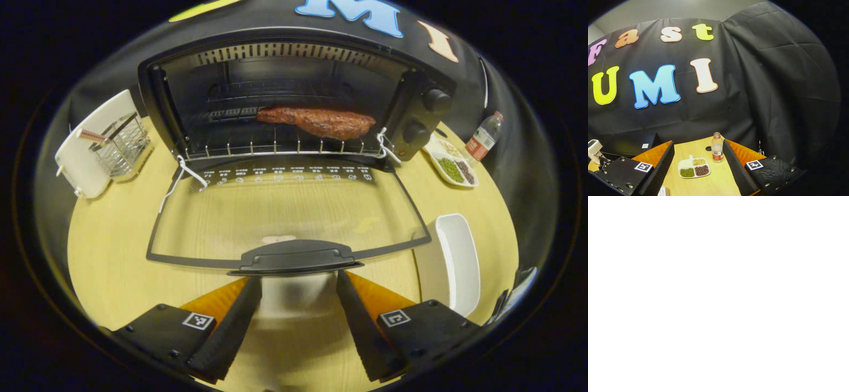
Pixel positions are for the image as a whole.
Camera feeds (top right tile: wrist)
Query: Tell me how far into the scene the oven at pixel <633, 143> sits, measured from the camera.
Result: Approximately 0.272 metres.
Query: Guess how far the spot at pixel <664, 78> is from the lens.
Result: Approximately 0.560 metres.
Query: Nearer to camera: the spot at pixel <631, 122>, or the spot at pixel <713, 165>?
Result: The spot at pixel <713, 165>.
